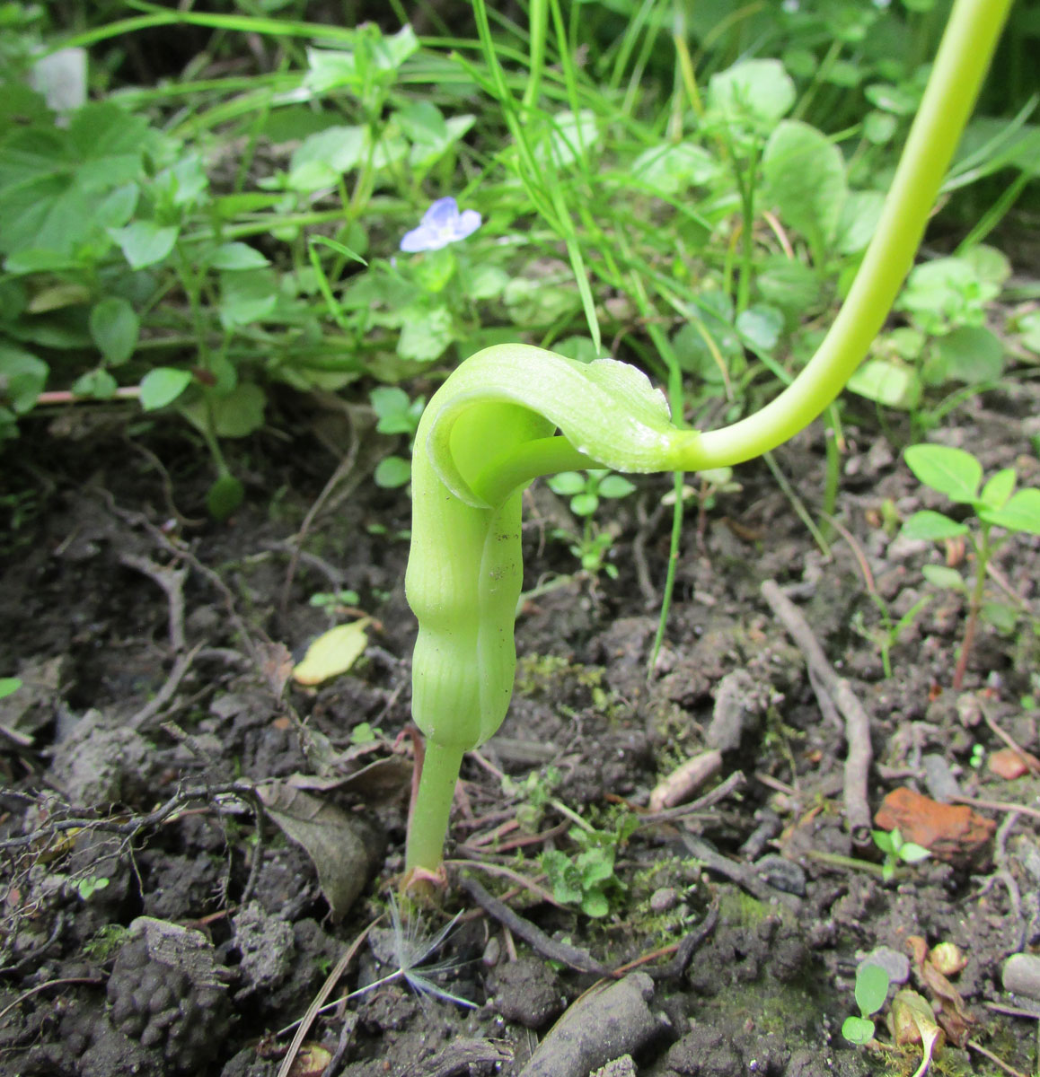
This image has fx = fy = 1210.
<question>Looking from the camera, how much further away is the thin dry stick near [841, 702] than the fallen leaf near [322, 841] (cm)?</question>
<answer>2.1</answer>
<question>What's the range from the camera to the broad green leaf near [804, 179] (cm)?</question>
<answer>17.6</answer>
<question>Can you estimate how far the thin dry stick near [841, 702] is from the fallen leaf near [322, 841] (cm)?</question>
<answer>6.4</answer>
<question>closer one? the orange brick fragment near [937, 825] / the surface at [445, 634]</question>
<answer>surface at [445, 634]</answer>
<question>Which is nearer in depth, the surface at [366, 586] or the long green stem near [432, 807]?</question>
<answer>long green stem near [432, 807]</answer>
<question>Which is the more faraway one, the surface at [779, 748] or the green weed sprout near [867, 1002]?</question>
<answer>surface at [779, 748]</answer>
<question>Compute the depth of the surface at [93, 669] in camera coordinates. (Unit: cm)</question>
<answer>15.0</answer>
<question>Based on this photo, what's the distance between the broad green leaf near [804, 179] and the long green stem near [432, 807] (cm)?</question>
<answer>11.0</answer>
